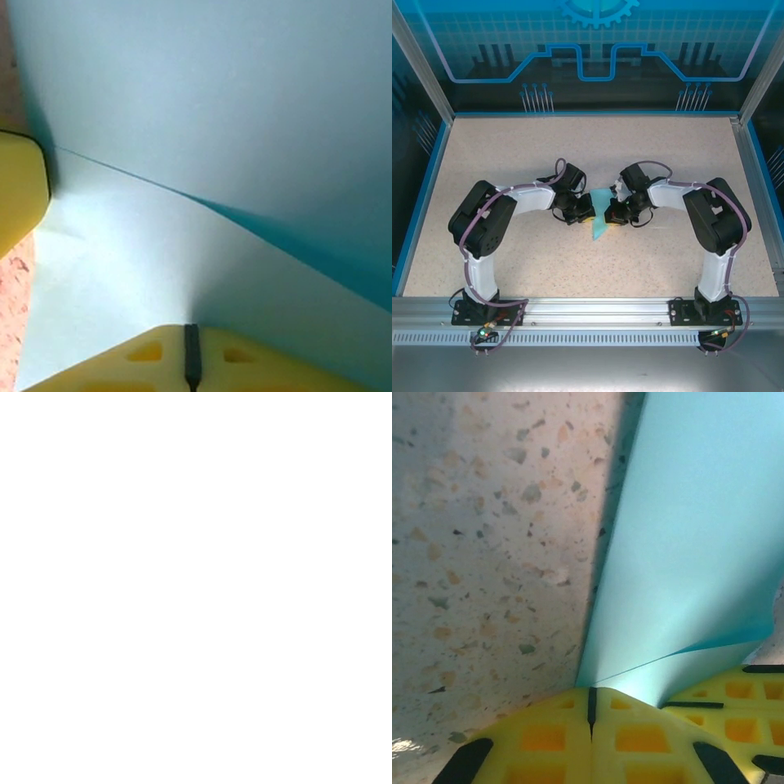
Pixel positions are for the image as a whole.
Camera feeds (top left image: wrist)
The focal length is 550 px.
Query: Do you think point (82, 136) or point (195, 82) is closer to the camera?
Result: point (195, 82)
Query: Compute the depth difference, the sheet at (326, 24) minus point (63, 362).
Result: -2.9 inches
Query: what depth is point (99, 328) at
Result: 4.6 inches
